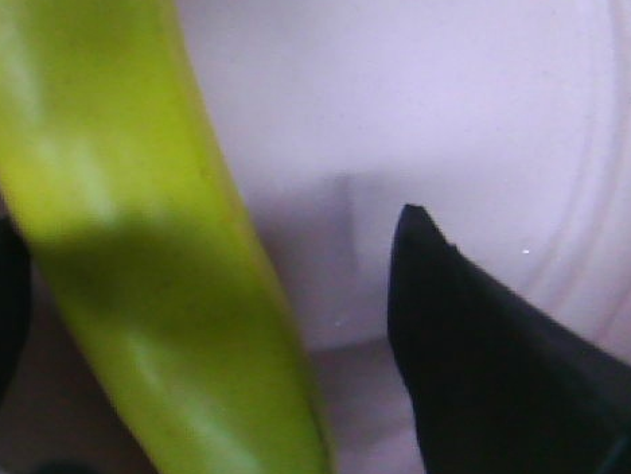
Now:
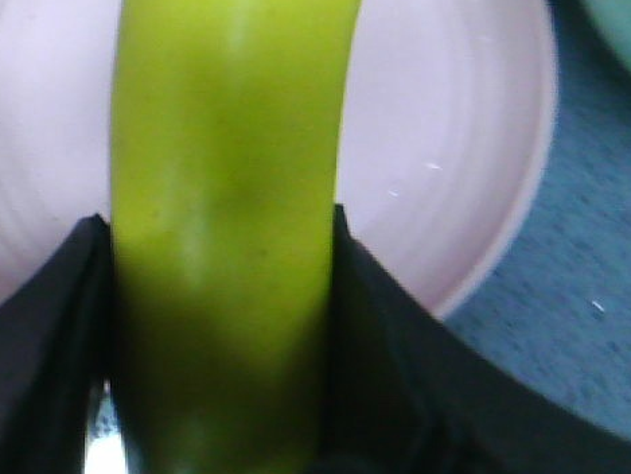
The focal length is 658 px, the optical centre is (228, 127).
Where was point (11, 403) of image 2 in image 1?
on the gripper
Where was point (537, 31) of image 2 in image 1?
out of view
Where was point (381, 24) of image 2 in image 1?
[526, 50]
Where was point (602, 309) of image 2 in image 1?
out of view
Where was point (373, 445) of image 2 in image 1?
on the gripper
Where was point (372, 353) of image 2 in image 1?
on the gripper
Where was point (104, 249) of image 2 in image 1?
on the gripper
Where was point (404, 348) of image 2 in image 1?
on the gripper
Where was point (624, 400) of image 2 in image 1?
out of view
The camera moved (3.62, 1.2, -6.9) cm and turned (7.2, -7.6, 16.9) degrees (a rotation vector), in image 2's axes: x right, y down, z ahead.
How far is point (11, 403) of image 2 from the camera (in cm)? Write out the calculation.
Same point in image 1: it moves with the camera, so can't triangulate
Estimated depth ≈ 6.6 cm
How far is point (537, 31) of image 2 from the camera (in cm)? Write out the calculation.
Same point in image 1: out of view, so can't triangulate
Estimated depth ≈ 20.5 cm
